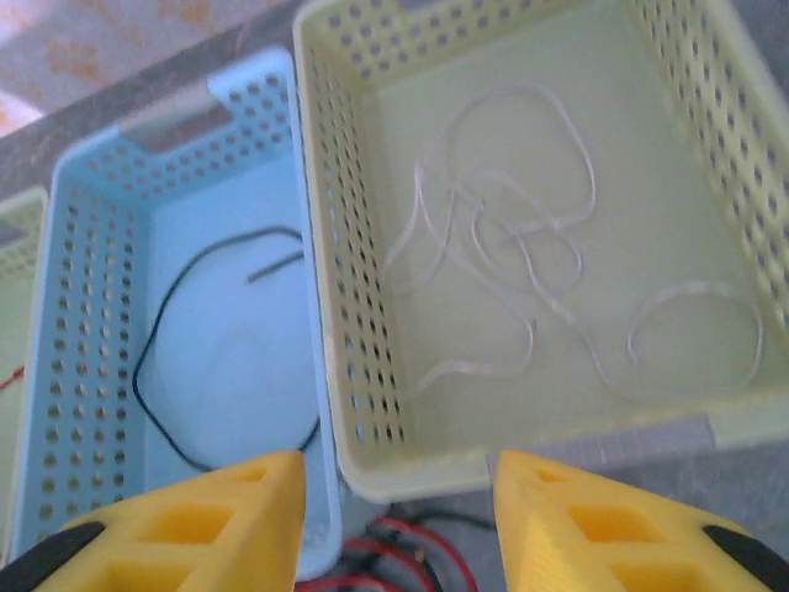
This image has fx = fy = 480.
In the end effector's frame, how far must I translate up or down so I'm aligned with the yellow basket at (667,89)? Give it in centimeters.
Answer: The gripper should go 5.7 cm up.
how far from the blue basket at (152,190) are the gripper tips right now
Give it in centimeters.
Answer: Distance is 38.7 cm.
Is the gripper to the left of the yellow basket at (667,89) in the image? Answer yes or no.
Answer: yes
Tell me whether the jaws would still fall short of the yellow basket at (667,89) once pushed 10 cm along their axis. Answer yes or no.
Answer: yes
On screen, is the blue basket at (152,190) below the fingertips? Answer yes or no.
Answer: No.
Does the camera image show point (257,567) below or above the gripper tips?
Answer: Point (257,567) appears below the gripper tips in the camera image.
